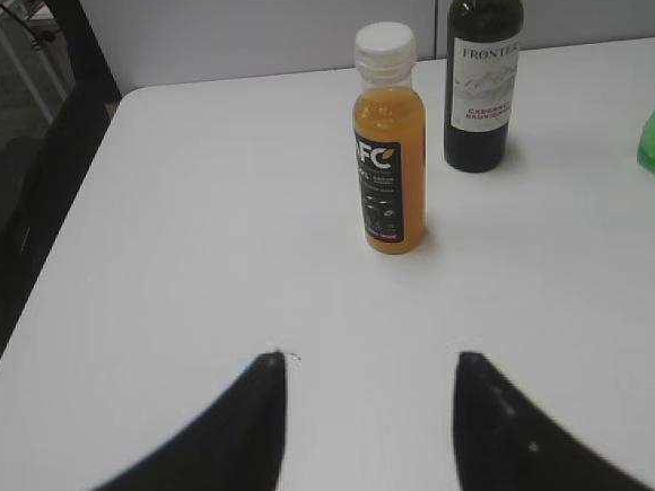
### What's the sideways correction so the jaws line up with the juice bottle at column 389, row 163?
Just about 0.7 inches right.

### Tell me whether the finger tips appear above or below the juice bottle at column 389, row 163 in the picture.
The finger tips appear below the juice bottle at column 389, row 163 in the picture.

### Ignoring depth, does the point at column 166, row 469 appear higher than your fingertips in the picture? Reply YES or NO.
NO.

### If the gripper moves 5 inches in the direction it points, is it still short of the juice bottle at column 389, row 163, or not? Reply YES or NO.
YES

